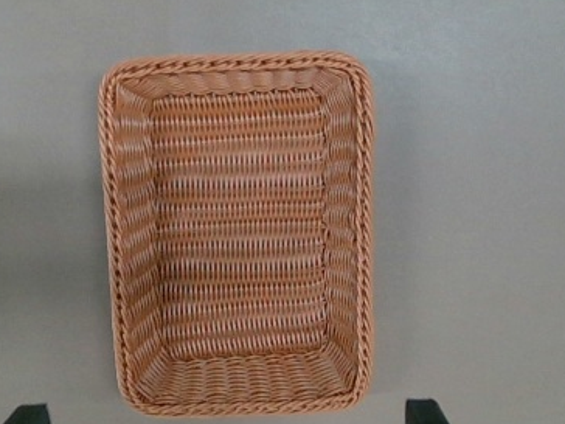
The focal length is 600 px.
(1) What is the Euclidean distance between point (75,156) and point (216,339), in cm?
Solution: Around 24.0 cm.
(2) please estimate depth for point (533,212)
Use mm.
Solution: Around 615 mm.
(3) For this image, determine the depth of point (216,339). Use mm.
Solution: Around 639 mm.
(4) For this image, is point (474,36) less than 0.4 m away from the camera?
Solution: No.
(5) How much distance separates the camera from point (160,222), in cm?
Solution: Around 61.1 cm.
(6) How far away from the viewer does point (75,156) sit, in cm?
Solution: Around 59.9 cm.
